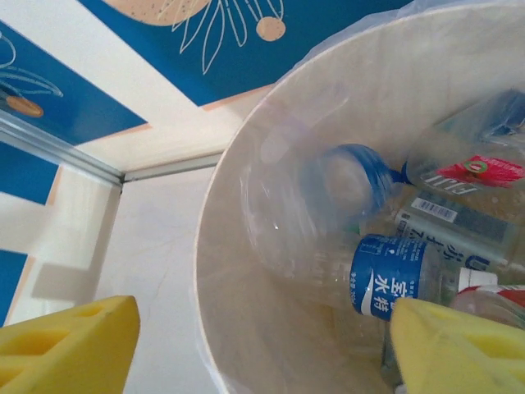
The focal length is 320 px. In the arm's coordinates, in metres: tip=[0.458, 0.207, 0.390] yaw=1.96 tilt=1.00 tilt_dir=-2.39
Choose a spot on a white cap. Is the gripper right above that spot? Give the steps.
White cap: at (471, 278)
Where the gripper would land: (412, 339)
Offset right in the image ≈ 0.062 m
Offset up in the image ≈ 0.031 m
Image right, in the arm's axes = (cos(yaw), sin(yaw)) = (cos(1.96), sin(1.96)) = (-0.379, 0.925)
Image up, in the arm's axes = (-sin(yaw), cos(yaw)) = (-0.925, -0.379)
Move = offset right * image right + offset up * image up = 0.062 * (-0.379, 0.925) + 0.031 * (-0.925, -0.379) = (-0.052, 0.046) m
Goal = tip + move = (0.458, 0.207) + (-0.052, 0.046) = (0.406, 0.253) m
Length of the move = sqrt((-0.052)^2 + 0.046^2) = 0.069 m
Lined up (within 0.02 m)? 0.069 >= 0.02, so no
